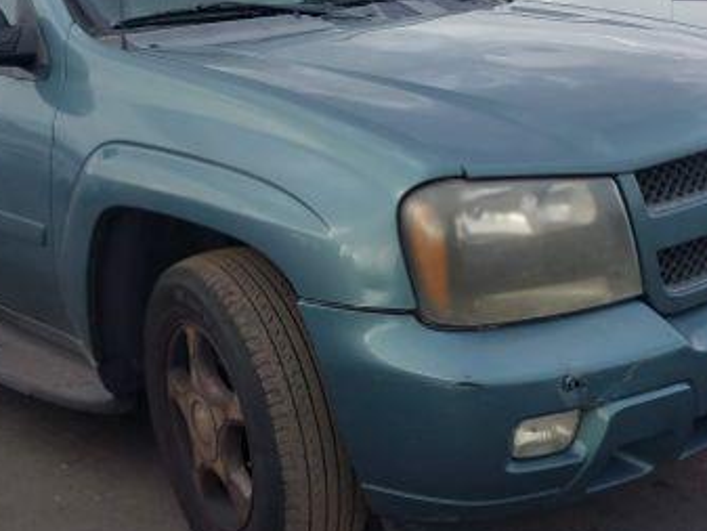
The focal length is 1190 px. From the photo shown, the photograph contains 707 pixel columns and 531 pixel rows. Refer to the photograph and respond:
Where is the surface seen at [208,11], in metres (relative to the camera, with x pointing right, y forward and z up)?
(-0.40, 3.29, 0.71)

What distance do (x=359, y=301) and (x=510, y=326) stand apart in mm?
296

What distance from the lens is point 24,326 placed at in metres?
3.52

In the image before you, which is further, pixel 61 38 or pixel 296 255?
pixel 61 38

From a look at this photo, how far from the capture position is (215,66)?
2823 millimetres

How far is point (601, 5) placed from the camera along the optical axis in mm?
7342

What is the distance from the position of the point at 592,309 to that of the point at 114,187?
116 cm

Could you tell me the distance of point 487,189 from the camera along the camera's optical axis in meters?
2.34

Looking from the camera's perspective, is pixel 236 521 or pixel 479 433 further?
pixel 236 521

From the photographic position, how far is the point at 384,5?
140 inches

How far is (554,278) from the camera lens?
2373 millimetres

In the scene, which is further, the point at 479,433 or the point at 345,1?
the point at 345,1

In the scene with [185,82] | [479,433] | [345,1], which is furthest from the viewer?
[345,1]

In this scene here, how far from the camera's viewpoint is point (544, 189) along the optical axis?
2.37 metres

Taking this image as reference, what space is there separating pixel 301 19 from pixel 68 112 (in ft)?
2.35

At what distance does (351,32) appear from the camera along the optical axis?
3.20 meters

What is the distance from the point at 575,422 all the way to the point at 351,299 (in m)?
0.49

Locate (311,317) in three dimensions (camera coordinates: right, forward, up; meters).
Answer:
(-0.09, 2.42, -0.10)

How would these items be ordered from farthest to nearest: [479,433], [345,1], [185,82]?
[345,1] → [185,82] → [479,433]

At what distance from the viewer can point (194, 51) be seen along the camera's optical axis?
2.98 meters

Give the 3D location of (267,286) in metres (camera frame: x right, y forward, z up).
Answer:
(-0.19, 2.58, -0.05)

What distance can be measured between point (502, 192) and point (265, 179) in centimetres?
50

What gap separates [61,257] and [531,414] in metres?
1.39
